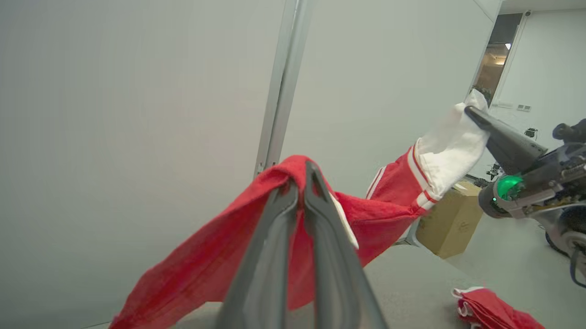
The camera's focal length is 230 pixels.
| the spot at pixel (394, 278) camera depth (mm) | 469 |
| the spot at pixel (402, 257) camera depth (mm) | 562 |
| the spot at pixel (125, 30) camera depth (mm) | 314 |
| the spot at pixel (86, 86) camera depth (mm) | 315 |
